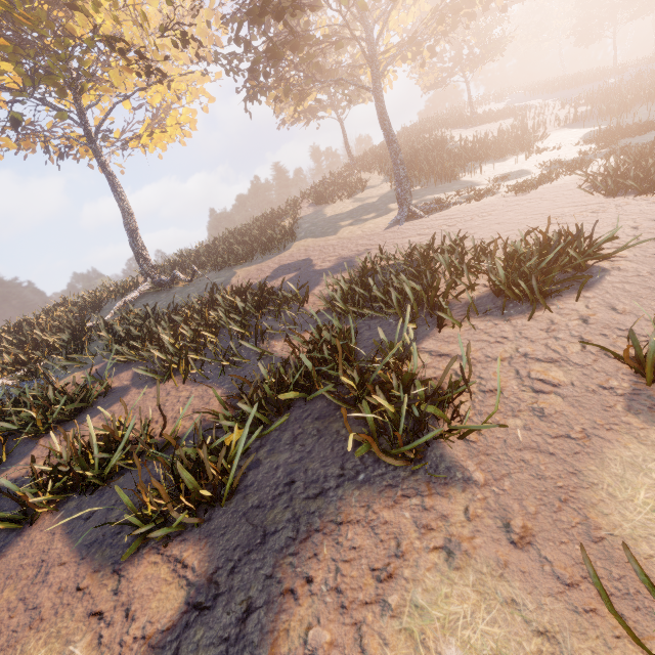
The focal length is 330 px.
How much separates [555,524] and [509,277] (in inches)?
203

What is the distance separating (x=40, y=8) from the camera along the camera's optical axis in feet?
45.9

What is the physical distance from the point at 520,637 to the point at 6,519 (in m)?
7.62

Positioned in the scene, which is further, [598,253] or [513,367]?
[598,253]

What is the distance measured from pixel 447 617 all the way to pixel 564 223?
11.6 metres

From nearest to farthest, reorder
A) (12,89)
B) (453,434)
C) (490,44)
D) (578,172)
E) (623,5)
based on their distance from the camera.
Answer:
(453,434)
(12,89)
(578,172)
(490,44)
(623,5)

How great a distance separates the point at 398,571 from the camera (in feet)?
10.6

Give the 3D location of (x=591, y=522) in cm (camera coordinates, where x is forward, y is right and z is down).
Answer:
(327, 263, 195)

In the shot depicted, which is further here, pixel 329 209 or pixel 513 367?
pixel 329 209

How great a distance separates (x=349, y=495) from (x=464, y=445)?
1633 mm

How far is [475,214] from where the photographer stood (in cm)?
1463

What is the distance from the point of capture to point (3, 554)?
16.0 feet

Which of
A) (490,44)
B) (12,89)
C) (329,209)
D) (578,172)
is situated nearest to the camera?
(12,89)

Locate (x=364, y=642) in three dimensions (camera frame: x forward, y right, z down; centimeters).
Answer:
(282, 32, 271)

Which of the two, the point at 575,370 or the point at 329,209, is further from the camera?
the point at 329,209

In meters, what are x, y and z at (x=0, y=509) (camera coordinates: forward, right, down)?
(5.84, -5.83, 3.24)

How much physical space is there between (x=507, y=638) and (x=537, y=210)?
45.4 feet

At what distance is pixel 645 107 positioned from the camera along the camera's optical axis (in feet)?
74.1

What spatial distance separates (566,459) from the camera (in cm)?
388

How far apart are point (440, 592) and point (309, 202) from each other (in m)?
29.8

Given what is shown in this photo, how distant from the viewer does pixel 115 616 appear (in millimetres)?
3568

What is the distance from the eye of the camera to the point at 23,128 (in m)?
19.9

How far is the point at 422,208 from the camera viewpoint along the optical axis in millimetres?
17688
